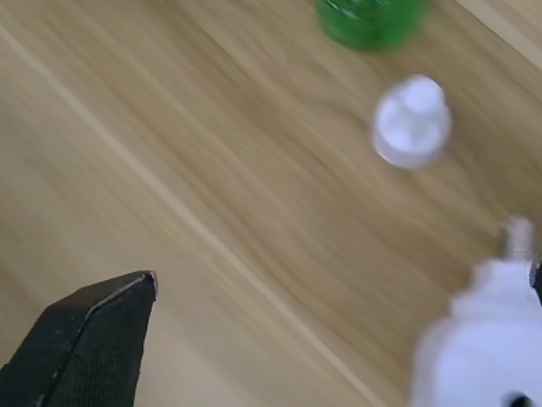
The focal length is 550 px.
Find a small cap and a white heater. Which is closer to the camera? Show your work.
Small cap: pixel (413, 123), depth ~ 19.1 cm
White heater: pixel (505, 403), depth ~ 16.3 cm
Compare the depths: 16.3 < 19.1
Closer: white heater
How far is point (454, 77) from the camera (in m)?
0.220
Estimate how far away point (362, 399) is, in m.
0.200
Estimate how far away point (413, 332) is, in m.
0.204
